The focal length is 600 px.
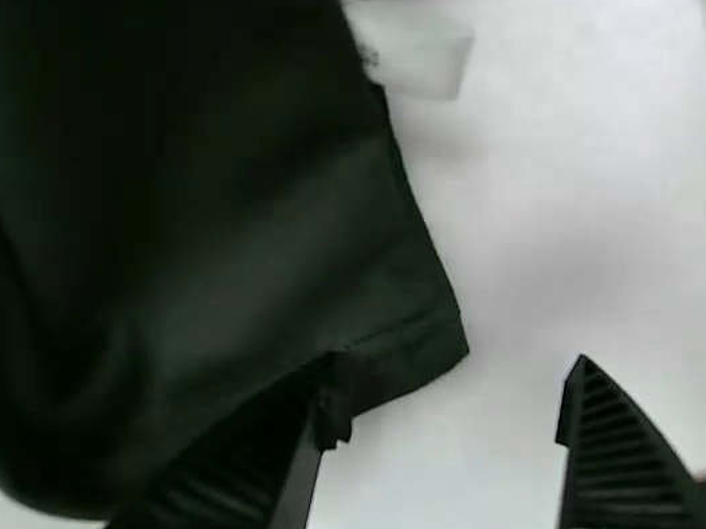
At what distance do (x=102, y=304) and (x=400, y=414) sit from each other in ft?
0.261

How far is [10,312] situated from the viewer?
0.471 feet

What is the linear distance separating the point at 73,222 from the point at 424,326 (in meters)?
0.083

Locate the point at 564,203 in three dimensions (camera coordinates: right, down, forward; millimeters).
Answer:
(48, -14, 136)

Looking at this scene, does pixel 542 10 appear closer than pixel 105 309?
Yes

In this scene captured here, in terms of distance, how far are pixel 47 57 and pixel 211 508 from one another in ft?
0.296

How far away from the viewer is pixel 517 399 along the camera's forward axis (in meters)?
0.160

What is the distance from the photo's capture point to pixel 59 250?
0.139m

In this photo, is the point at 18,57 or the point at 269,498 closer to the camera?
the point at 269,498

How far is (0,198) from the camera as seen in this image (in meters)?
0.133

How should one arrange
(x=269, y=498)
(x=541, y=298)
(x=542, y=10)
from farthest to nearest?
1. (x=541, y=298)
2. (x=542, y=10)
3. (x=269, y=498)

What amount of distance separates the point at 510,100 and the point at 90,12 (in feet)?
0.272

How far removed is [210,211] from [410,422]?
7.6cm

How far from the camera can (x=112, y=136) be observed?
129 millimetres

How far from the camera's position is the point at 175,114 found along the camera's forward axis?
0.420 feet

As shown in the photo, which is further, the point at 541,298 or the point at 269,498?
the point at 541,298

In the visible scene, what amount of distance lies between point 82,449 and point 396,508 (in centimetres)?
8.8

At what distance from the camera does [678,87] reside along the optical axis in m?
0.125

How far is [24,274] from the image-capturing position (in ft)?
0.464

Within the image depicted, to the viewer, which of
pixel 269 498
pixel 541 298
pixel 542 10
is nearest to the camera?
pixel 269 498

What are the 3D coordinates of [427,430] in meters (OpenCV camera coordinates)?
(0.020, 0.045, 0.164)

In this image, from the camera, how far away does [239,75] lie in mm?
125

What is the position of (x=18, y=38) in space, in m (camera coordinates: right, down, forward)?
(-0.063, -0.042, 0.119)
